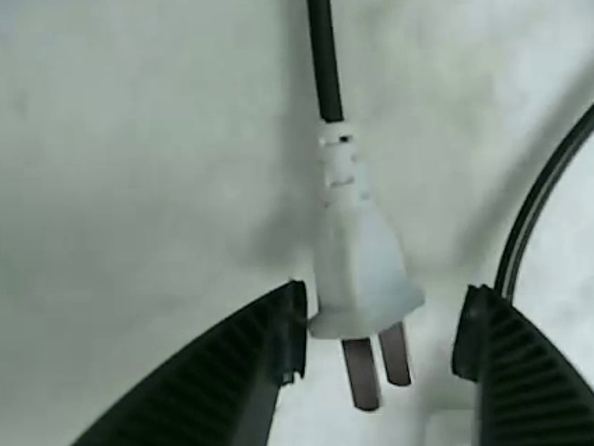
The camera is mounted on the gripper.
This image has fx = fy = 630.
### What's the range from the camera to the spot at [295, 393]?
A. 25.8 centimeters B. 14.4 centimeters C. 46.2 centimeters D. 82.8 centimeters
B

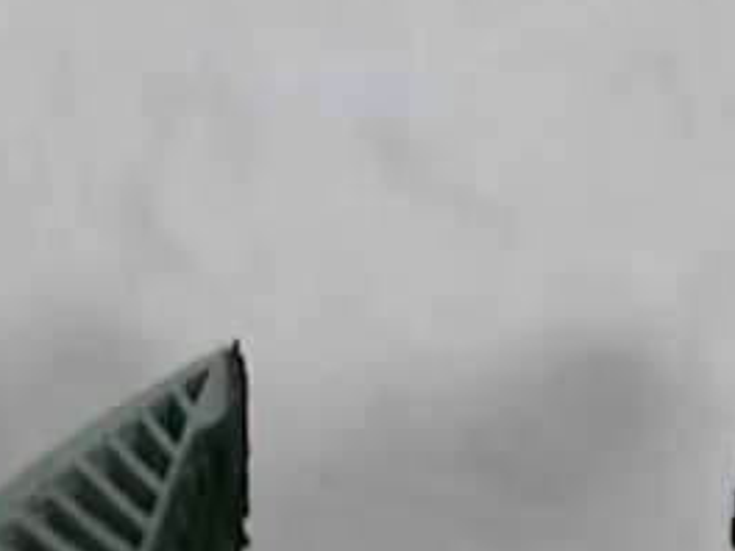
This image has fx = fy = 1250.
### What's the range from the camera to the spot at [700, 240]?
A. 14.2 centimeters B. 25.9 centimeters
A

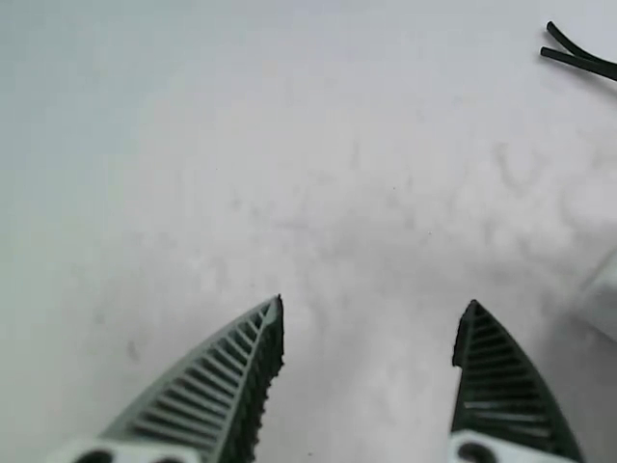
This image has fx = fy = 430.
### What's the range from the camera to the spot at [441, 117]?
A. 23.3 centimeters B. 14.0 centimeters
A

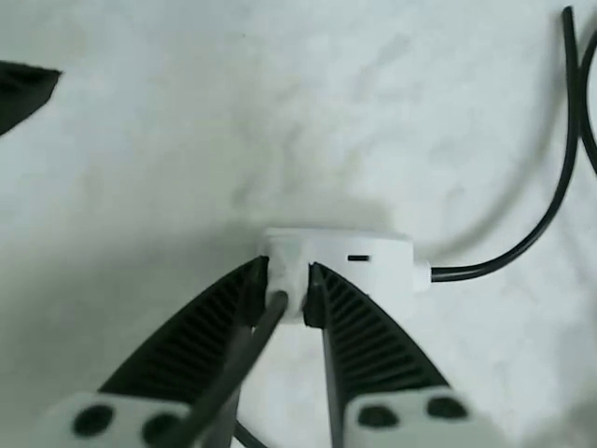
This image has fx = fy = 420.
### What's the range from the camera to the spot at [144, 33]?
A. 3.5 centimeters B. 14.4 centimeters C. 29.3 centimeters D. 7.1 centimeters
B

